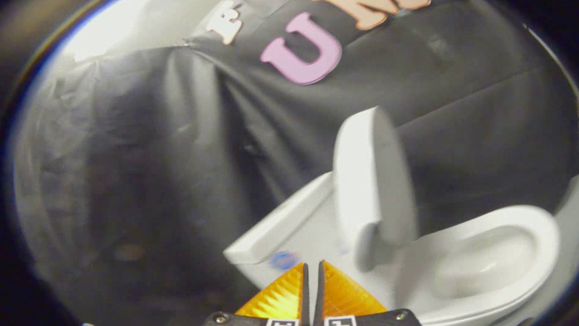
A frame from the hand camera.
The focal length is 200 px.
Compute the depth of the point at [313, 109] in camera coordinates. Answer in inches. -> It's roughly 30.3 inches from the lens.
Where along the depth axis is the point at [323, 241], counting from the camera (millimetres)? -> The camera is 351 millimetres from the point at [323, 241].
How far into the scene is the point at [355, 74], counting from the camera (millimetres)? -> It's about 618 millimetres away.
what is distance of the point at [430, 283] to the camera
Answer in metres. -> Close to 0.291 metres.
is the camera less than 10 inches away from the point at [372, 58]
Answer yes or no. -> no
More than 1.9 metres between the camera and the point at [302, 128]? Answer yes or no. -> no
